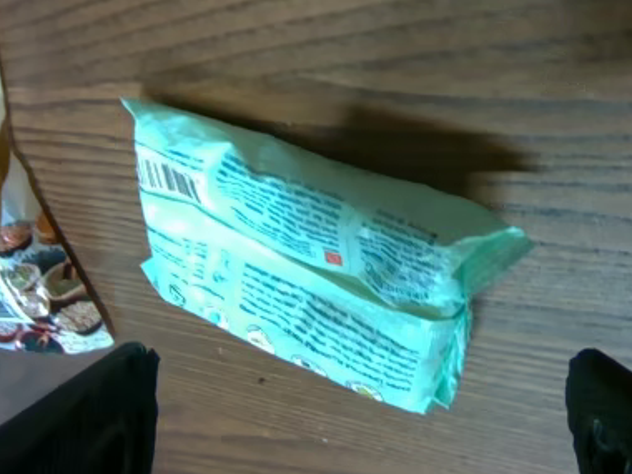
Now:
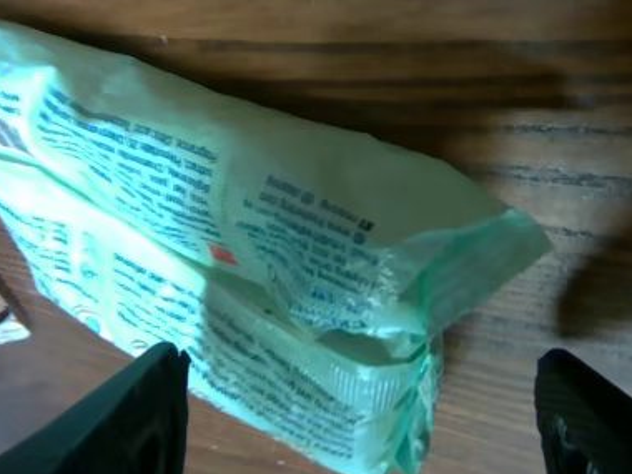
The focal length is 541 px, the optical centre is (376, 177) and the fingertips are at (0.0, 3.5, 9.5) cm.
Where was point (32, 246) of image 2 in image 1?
[177, 260]
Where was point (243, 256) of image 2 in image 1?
[349, 258]
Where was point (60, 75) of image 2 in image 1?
[235, 147]
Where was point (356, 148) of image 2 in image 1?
[423, 193]
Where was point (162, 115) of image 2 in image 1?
[304, 173]
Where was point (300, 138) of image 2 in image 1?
[390, 187]
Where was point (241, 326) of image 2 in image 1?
[338, 307]
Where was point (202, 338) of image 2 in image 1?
[305, 318]
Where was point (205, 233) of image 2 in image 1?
[327, 244]
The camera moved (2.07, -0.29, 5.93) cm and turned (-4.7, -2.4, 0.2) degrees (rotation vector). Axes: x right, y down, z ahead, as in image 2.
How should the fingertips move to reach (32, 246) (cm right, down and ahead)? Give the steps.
Match in image 1: (177, 260)
Lens distortion: small
With the camera's turn undone = (177, 260) rotated by (4.7, 2.4, -0.2) degrees = (204, 215)
Shift in x = 204 − 32 = 172 px
Pixels from centre = 204 − 376 = -172 px
Depth = (focal length × move right − pixels from centre × move ahead) ÷ shift = (541 × 2.07 − (-172) × 5.93) ÷ 172 = (1119.87 − (-1019.96)) ÷ 172 = 2139.83 ÷ 172 = 12.4 cm
Right of the camera = (x − centre x) × depth ÷ focal length = (32 − 376) × 12.4 ÷ 541 = -7.9 cm
Down from the camera = (y − centre y) × depth ÷ focal length = (246 − 177) × 12.4 ÷ 541 = 1.6 cm
From the fingertips = (right, down, depth) − fingertips = (-7.9, 1.6, 12.4) − (0.0, 3.5, 9.5) = (-7.9, -1.9, 2.9) cm
Between the fingers? no
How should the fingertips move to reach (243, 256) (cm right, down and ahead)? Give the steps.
Match in image 1: (349, 258)
Lens distortion: small
With the camera's turn undone = (349, 258) rotated by (4.7, 2.4, -0.2) degrees = (372, 213)
Shift in x = 372 − 243 = 129 px
Pixels from centre = 372 − 376 = -4 px
Depth = (focal length × move right − pixels from centre × move ahead) ÷ shift = (541 × 2.07 − (-4) × 5.93) ÷ 129 = (1119.87 − (-23.72)) ÷ 129 = 1143.59 ÷ 129 = 8.9 cm
Right of the camera = (x − centre x) × depth ÷ focal length = (243 − 376) × 8.9 ÷ 541 = -2.2 cm
Down from the camera = (y − centre y) × depth ÷ focal length = (256 − 177) × 8.9 ÷ 541 = 1.3 cm
From the fingertips = (right, down, depth) − fingertips = (-2.2, 1.3, 8.9) − (0.0, 3.5, 9.5) = (-2.2, -2.2, -0.6) cm
Between the fingers? no
